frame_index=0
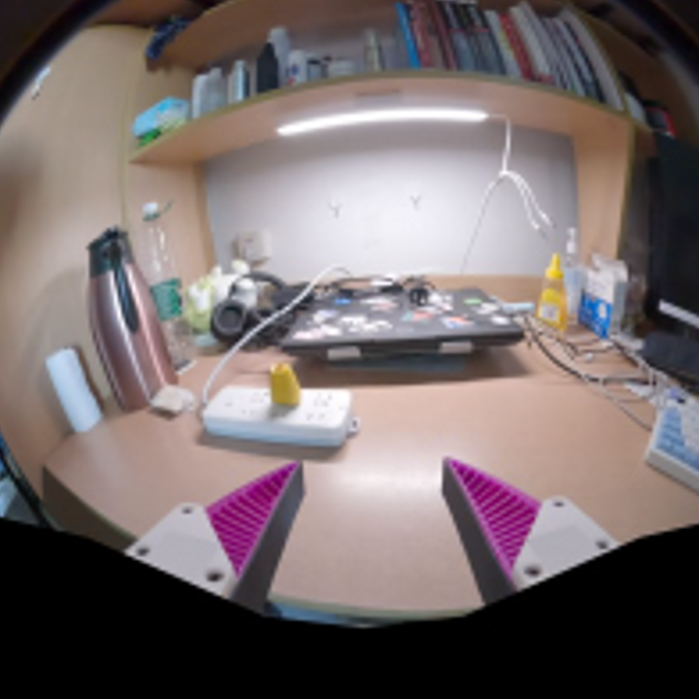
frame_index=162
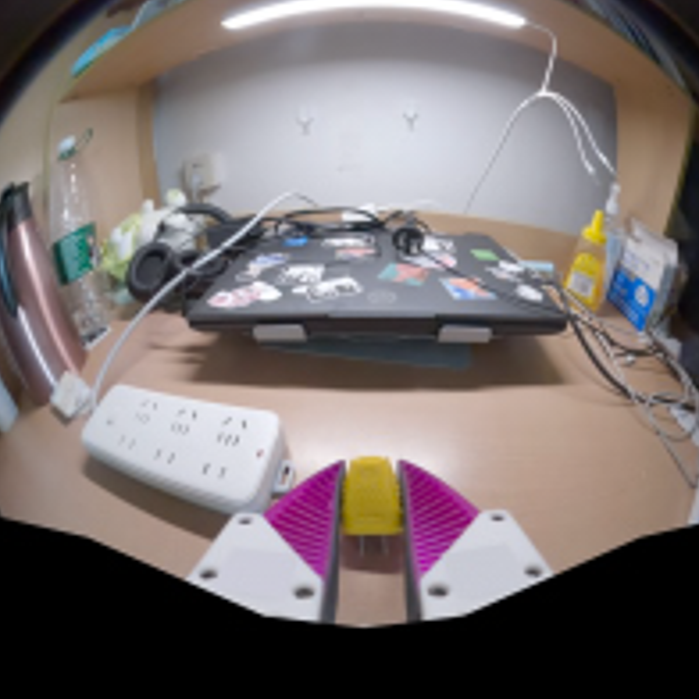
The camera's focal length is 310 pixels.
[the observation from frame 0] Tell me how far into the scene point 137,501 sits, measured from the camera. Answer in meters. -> 0.246 m
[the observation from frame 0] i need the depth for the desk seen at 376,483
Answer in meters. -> 0.270 m
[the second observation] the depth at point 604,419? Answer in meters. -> 0.210 m
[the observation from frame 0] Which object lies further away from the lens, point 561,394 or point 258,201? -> Point 258,201
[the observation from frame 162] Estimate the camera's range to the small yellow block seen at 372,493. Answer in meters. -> 0.131 m
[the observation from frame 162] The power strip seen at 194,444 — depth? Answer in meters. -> 0.181 m
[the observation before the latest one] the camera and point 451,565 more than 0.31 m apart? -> No
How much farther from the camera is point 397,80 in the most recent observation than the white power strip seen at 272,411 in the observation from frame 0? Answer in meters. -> 0.103 m
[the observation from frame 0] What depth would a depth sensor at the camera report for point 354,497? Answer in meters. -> 0.258 m
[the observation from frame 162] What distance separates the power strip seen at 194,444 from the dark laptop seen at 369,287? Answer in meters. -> 0.197 m
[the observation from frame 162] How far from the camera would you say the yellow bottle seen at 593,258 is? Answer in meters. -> 0.314 m
